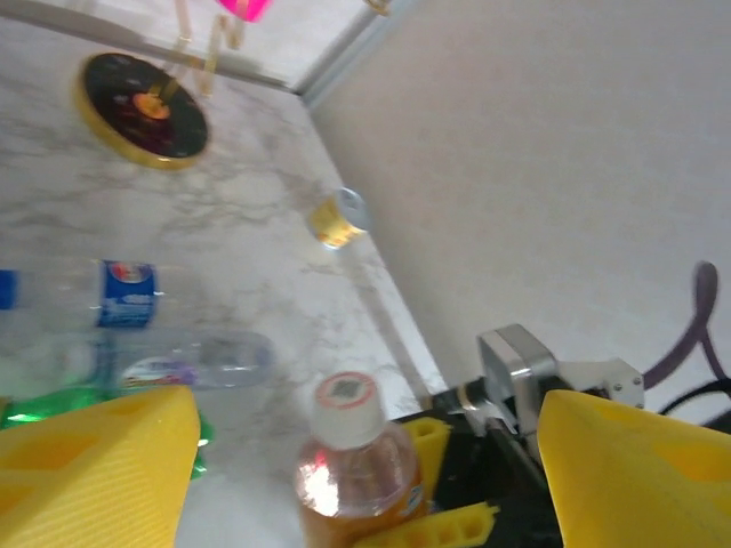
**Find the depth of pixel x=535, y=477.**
21.0 cm.

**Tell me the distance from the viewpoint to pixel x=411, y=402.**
65.4 cm.

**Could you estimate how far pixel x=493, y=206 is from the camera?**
71.9 cm.

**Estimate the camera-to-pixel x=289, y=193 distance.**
67.5 cm.

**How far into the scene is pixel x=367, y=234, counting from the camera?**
78.4 cm.

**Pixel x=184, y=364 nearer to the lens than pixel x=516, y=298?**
Yes.

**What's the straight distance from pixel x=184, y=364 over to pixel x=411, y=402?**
37.2 cm.

